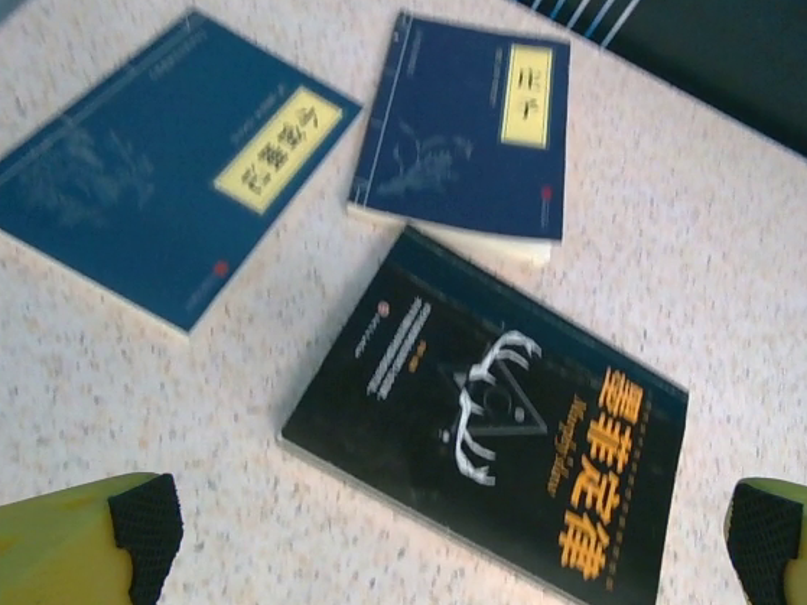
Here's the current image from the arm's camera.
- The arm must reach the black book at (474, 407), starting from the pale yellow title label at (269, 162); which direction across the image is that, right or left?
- right
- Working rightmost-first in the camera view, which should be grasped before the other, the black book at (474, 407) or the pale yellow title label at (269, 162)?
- the black book
